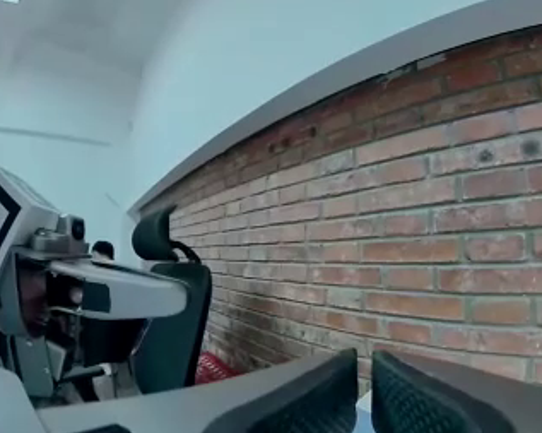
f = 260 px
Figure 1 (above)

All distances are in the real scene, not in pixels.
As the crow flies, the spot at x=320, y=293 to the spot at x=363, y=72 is 57.7 centimeters.
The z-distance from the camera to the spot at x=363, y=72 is 52.5 centimeters.
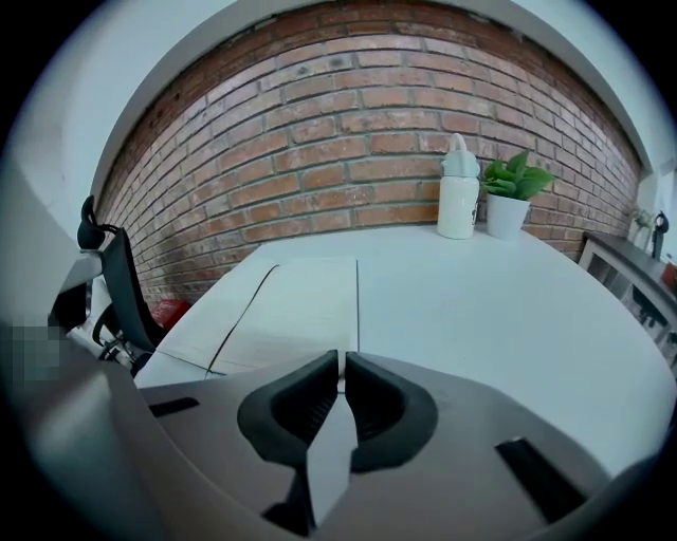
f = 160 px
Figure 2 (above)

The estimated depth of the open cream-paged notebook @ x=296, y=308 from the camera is 19.5 centimeters.
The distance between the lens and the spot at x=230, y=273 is 32.1 centimeters.
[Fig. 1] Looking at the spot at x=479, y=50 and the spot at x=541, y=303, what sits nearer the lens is the spot at x=541, y=303.
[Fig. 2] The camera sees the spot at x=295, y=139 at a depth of 32.9 centimeters.
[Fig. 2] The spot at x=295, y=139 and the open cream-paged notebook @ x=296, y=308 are 40.7 centimeters apart.
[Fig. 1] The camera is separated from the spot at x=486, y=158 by 36.1 centimeters.
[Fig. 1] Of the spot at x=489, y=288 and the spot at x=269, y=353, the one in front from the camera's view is the spot at x=489, y=288.
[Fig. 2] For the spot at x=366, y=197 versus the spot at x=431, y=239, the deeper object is the spot at x=366, y=197.
